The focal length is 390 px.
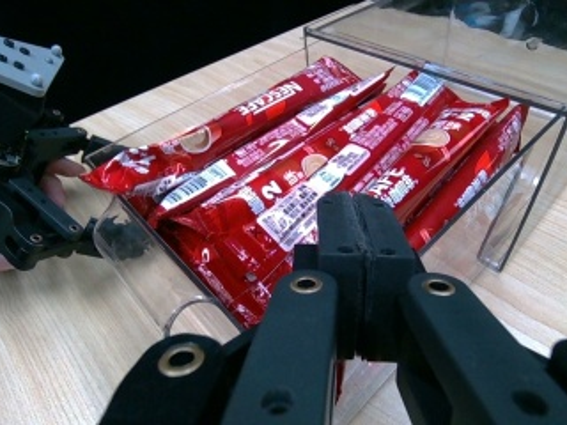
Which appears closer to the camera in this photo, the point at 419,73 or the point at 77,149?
the point at 419,73

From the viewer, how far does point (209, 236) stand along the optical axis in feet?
0.434

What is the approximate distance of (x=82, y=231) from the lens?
0.235 m

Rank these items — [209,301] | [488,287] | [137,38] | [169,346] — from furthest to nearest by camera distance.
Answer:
[137,38] > [488,287] > [209,301] > [169,346]

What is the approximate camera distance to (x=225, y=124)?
0.575ft

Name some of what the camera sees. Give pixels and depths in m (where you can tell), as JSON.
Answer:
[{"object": "red coffee-stick packets", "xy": [332, 151], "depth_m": 0.156}, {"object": "clear plastic box", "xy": [528, 133]}]

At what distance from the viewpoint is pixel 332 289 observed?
0.070 meters

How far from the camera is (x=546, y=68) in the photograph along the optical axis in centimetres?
29.4

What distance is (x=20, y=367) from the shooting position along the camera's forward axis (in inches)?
8.88

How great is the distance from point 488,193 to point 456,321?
10.1 cm

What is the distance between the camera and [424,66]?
187mm

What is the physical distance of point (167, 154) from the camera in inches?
6.63

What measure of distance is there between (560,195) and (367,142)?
0.637 feet

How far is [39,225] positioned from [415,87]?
213 mm

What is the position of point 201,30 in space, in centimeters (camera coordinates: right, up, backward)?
(-22.5, 50.0, -108.0)

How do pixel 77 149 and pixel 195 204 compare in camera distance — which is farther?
pixel 77 149

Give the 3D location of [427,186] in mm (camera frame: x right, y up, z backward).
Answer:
(53, 9, -137)

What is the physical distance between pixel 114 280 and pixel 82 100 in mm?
873
